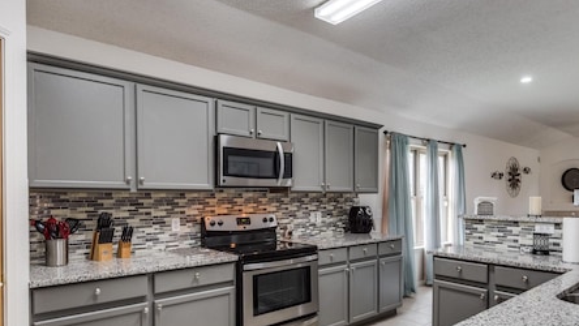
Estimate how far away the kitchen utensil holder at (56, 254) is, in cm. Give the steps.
Edges: (56, 238), (56, 267)
Physical span ≈ 18.2 cm
Apparent span = 267 − 238 = 29 px
Focal length ≈ 370 px
Depth = focal length × physical span / apparent span = 370 × 18.2 / 29 = 232.2 cm
